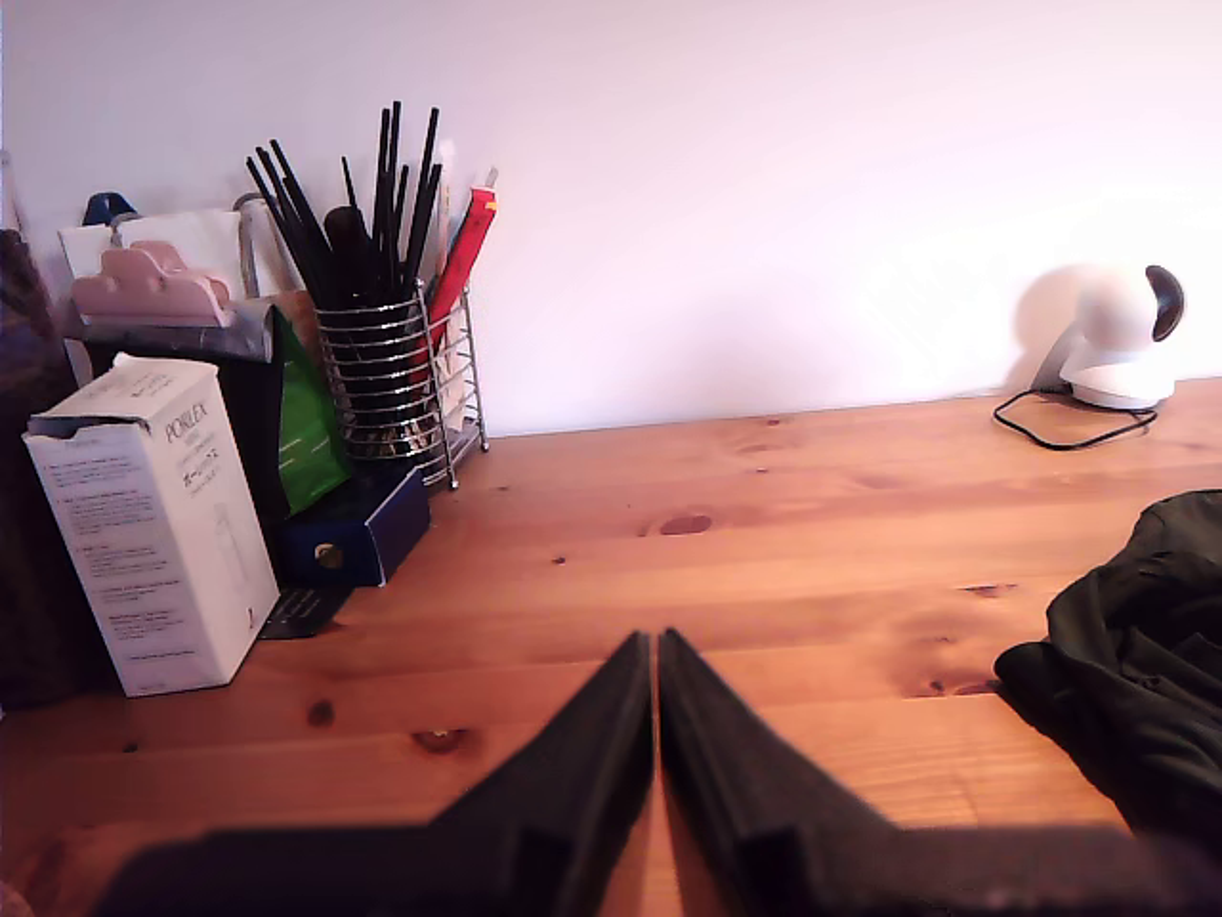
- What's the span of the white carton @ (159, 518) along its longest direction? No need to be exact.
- It's 17 centimetres long.
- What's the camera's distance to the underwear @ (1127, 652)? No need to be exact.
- About 40 centimetres.
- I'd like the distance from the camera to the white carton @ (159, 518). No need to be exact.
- Close to 40 centimetres.
